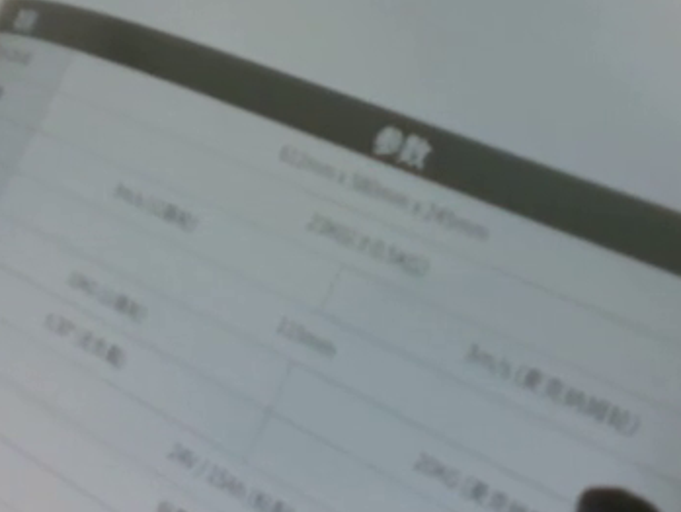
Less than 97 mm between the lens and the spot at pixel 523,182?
no
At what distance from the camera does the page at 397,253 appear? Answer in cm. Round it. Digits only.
17
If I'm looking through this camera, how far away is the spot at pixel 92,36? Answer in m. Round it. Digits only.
0.21
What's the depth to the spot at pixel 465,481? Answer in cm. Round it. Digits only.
16
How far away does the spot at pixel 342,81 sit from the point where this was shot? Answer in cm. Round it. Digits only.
18
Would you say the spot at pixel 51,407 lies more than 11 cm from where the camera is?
yes
